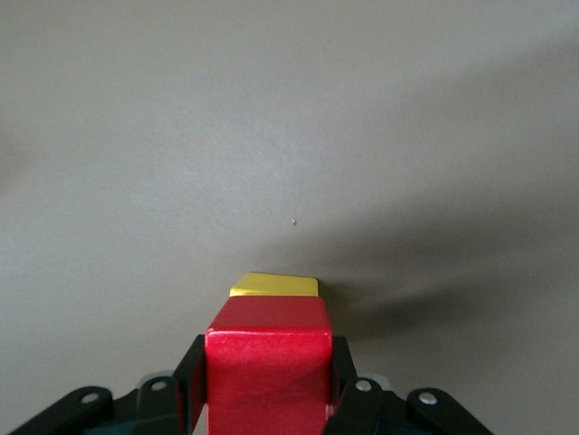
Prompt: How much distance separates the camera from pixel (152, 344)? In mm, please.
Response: 248

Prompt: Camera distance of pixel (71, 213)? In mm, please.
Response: 244

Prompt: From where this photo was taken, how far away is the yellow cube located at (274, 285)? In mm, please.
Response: 214

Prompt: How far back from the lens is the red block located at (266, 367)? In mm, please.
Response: 137

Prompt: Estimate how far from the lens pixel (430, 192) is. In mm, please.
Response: 229

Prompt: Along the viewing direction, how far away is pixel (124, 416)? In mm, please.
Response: 107

